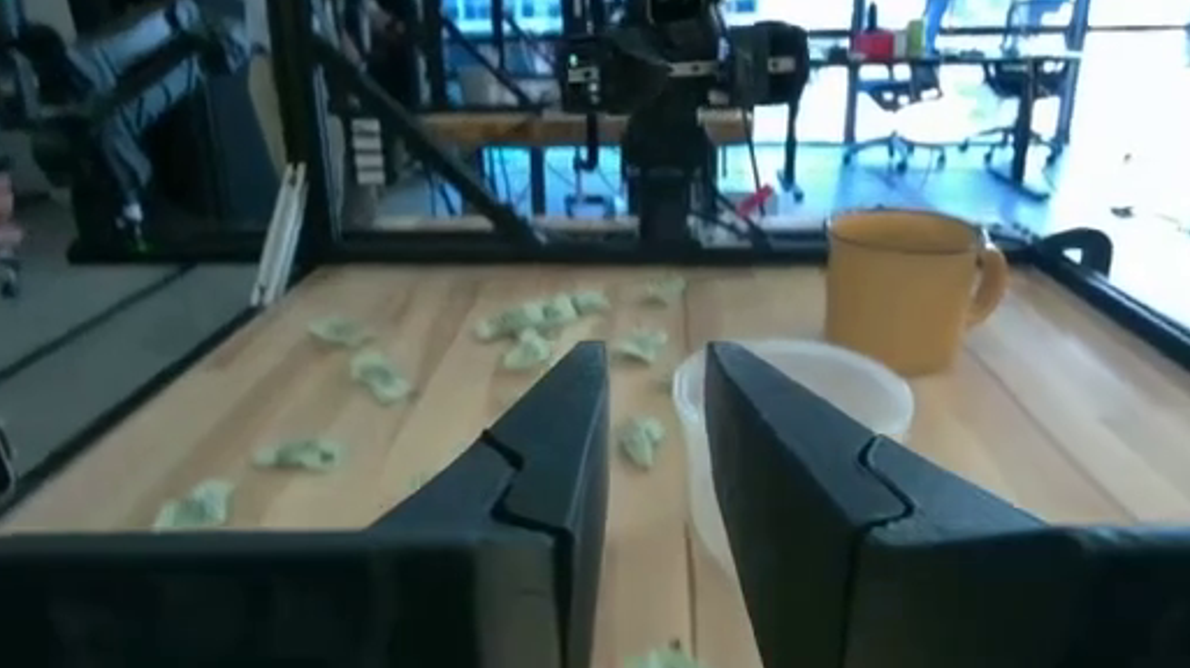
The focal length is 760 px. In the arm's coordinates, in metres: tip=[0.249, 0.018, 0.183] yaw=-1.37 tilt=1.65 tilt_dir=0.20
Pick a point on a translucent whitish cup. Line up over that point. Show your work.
Translucent whitish cup: pixel (852, 383)
Spot straight below the gripper: below the picture
Error right in the picture ≈ 0.104 m
Error up in the picture ≈ 0.236 m
Picture right, in the arm's axes = (cos(yaw), sin(yaw)) = (cos(-1.37), sin(-1.37)) = (0.199, -0.980)
Picture up, in the arm's axes = (-sin(yaw), cos(yaw)) = (0.980, 0.199)
Move = error right × picture right + error up × picture up = 0.104 × (0.199, -0.980) + 0.236 × (0.980, 0.199) = (0.252, -0.055) m
Goal = tip + move = (0.249, 0.018) + (0.252, -0.055) = (0.501, -0.037) m
Length of the move = √(0.252² + (-0.055)²) = 0.258 m
Lined up already (within 0.02 m)? 0.258 ≥ 0.02, so no
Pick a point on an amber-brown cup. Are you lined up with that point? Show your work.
Amber-brown cup: pixel (908, 288)
Spot straight below the gripper: below the picture
Error right in the picture ≈ 0.188 m
Error up in the picture ≈ 0.382 m
Picture right, in the arm's axes = (cos(yaw), sin(yaw)) = (cos(-1.37), sin(-1.37)) = (0.199, -0.980)
Picture up, in the arm's axes = (-sin(yaw), cos(yaw)) = (0.980, 0.199)
Move = error right × picture right + error up × picture up = 0.188 × (0.199, -0.980) + 0.382 × (0.980, 0.199) = (0.412, -0.108) m
Goal = tip + move = (0.249, 0.018) + (0.412, -0.108) = (0.661, -0.090) m
Length of the move = √(0.412² + (-0.108)²) = 0.426 m
Lined up (within 0.02 m)? 0.426 ≥ 0.02, so no
